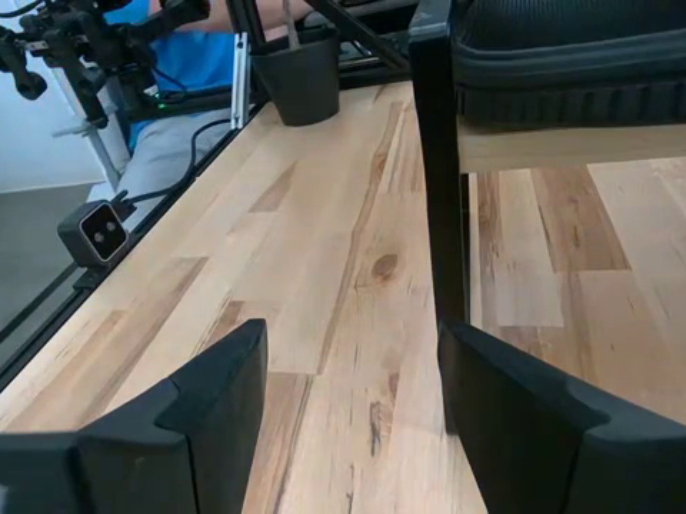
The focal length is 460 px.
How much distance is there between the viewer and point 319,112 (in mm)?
618

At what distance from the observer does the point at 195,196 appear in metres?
0.514

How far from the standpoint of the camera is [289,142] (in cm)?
58.8

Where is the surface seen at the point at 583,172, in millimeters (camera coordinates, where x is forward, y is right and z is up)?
(397, 199, 70)

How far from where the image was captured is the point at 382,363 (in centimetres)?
27.7

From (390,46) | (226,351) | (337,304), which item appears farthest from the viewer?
(390,46)

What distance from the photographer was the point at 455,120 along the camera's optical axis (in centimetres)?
13.6

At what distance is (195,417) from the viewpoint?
0.061 metres

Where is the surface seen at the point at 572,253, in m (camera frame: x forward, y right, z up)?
(0.321, 0.153, 0.002)

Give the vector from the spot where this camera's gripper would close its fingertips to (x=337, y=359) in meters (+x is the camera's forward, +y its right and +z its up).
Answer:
(0.176, -0.007, -0.044)

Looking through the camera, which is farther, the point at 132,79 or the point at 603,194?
the point at 132,79

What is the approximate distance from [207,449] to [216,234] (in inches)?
15.38

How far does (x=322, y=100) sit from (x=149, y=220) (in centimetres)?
27.5

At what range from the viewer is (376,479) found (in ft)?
0.729

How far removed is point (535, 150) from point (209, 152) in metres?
0.539

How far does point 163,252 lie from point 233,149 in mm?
228

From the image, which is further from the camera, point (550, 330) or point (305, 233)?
point (305, 233)

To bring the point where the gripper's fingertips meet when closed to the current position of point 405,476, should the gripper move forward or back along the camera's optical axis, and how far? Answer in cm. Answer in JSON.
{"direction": "forward", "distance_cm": 11.2}

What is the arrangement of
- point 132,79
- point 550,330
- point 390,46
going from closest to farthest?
point 550,330 → point 390,46 → point 132,79

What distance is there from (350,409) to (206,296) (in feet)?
0.537

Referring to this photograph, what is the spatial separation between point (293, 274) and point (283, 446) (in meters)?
0.146

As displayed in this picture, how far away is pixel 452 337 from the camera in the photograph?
0.322ft

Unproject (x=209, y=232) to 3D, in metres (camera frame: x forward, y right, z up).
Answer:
(0.441, -0.129, 0.024)

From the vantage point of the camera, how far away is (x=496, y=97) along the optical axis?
0.138 m

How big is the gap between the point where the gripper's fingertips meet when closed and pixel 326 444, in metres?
0.154

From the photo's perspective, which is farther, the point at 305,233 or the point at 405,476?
the point at 305,233

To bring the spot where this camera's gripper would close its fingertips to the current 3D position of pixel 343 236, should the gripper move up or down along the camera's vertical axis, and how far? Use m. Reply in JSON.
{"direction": "up", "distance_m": 0.036}
